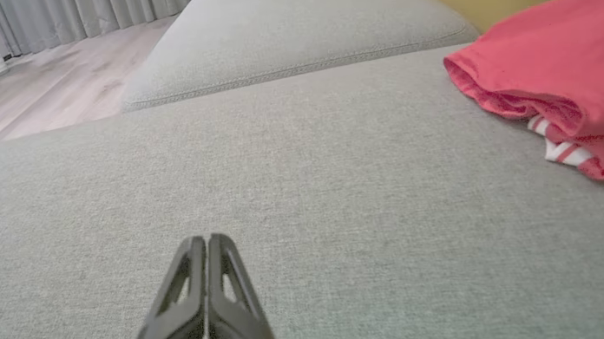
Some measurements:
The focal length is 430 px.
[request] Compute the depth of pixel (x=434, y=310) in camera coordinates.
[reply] 18.3 cm.
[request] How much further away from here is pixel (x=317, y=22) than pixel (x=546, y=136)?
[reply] 44.0 cm.
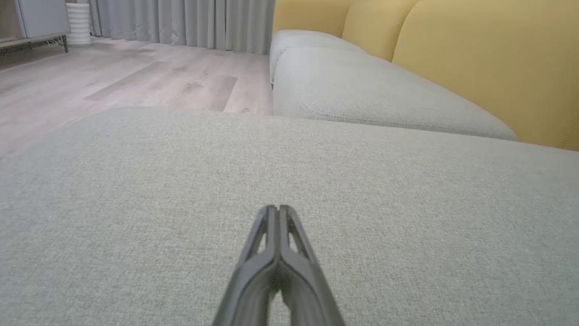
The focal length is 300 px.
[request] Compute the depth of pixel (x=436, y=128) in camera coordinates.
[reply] 68.7 cm.
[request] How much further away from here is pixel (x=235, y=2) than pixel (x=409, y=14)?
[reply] 182.8 cm.
